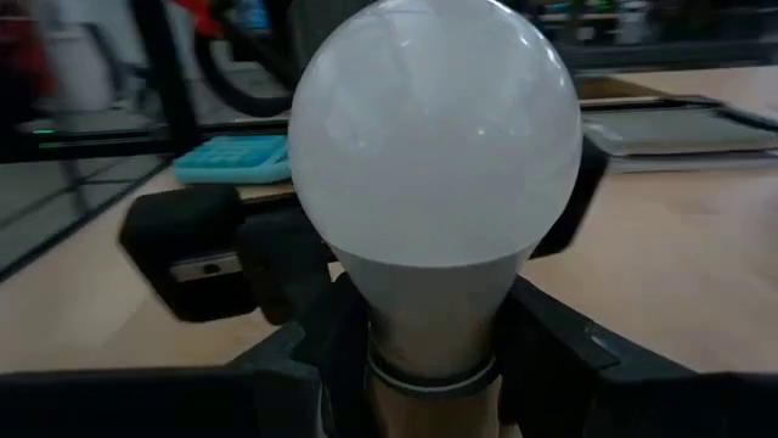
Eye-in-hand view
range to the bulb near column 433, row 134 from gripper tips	6.0 cm
